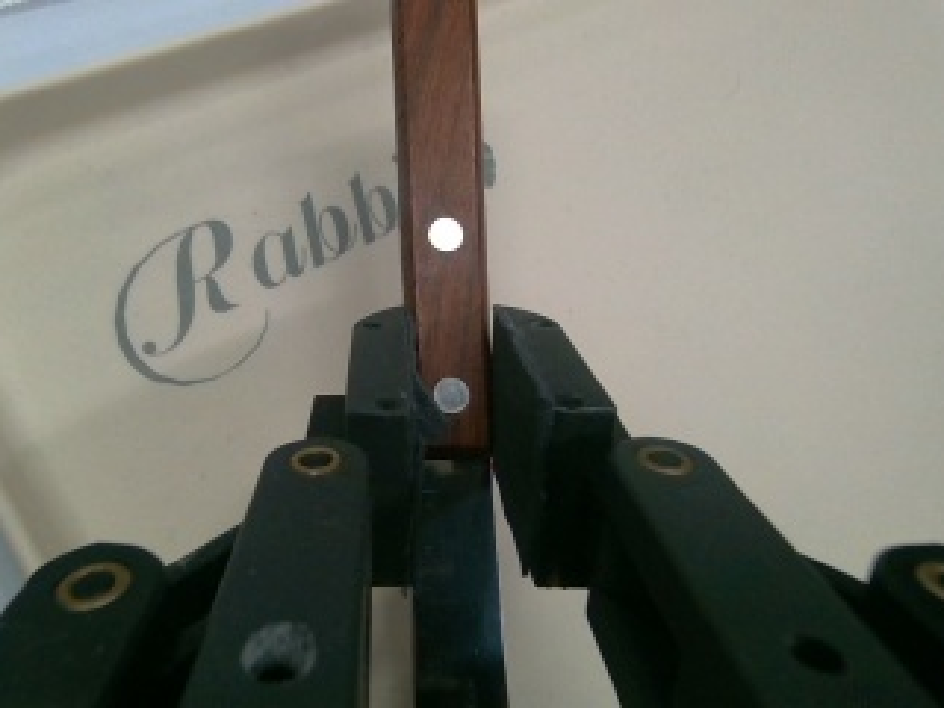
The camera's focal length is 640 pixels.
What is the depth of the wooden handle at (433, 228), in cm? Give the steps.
True size ~ 1.2 cm
Opposite edges: (403, 230), (483, 226)
Size in the image = sqrt((483 - 403)**2 + (230 - 226)**2) = 80 px
Depth = focal length * true size / size in the image = 640 * 1.2 / 80 = 9.6 cm
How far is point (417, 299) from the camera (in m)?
0.097
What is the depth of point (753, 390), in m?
0.151
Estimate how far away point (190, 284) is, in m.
0.128
